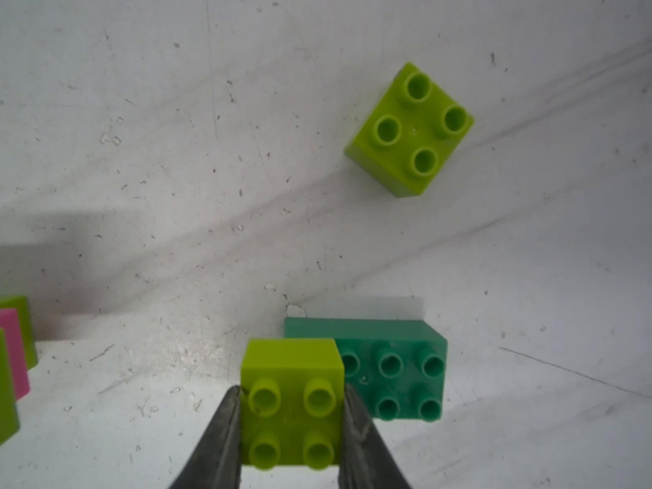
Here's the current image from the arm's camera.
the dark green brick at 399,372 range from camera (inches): 4
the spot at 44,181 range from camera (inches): 4
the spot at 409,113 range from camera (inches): 4
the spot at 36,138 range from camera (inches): 4
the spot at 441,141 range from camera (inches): 4
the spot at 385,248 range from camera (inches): 5
